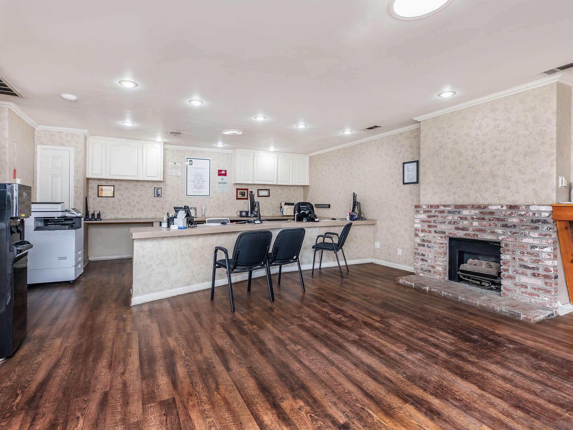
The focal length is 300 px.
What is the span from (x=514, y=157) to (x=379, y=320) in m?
2.51

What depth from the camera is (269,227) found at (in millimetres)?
4576

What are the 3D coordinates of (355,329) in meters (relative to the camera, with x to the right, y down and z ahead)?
(0.65, 1.08, 2.84)

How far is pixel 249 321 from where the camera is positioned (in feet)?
9.75

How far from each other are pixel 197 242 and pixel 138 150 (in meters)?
3.18

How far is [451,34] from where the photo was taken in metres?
2.37

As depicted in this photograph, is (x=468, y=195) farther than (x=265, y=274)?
No

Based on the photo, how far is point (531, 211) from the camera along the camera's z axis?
3410 millimetres

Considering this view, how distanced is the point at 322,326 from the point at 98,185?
546 centimetres

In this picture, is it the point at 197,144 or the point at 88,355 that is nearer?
the point at 88,355

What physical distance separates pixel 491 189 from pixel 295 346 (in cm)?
315

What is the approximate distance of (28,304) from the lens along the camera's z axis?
3349 mm

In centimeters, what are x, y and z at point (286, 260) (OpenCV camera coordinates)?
(0, 59, 388)

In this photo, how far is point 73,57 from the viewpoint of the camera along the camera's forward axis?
2.63 m

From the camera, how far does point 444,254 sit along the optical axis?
14.3 feet

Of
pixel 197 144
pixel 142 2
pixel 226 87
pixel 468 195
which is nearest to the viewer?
pixel 142 2

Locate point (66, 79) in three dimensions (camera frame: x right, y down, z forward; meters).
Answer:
(-2.34, -1.44, 3.08)

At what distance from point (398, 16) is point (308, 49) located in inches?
29.6

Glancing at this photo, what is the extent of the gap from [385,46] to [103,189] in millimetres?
5824

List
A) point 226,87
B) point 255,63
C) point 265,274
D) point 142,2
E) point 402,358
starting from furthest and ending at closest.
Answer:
point 265,274 > point 226,87 > point 255,63 > point 402,358 > point 142,2

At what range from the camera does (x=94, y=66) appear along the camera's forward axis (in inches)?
110

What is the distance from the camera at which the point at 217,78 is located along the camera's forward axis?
3112mm

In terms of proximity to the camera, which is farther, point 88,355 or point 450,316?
point 450,316
